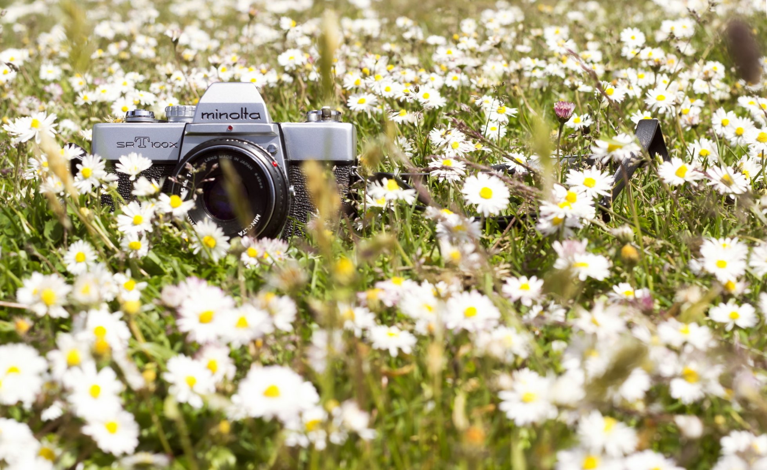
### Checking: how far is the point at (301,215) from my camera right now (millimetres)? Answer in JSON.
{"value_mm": 555}

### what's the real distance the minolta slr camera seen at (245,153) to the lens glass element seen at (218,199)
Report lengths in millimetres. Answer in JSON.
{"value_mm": 33}

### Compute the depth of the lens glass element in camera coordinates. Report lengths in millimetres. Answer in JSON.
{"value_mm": 544}

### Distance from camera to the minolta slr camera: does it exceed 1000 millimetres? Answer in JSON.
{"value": false}

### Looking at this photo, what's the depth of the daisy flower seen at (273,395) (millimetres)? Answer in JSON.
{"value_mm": 393}

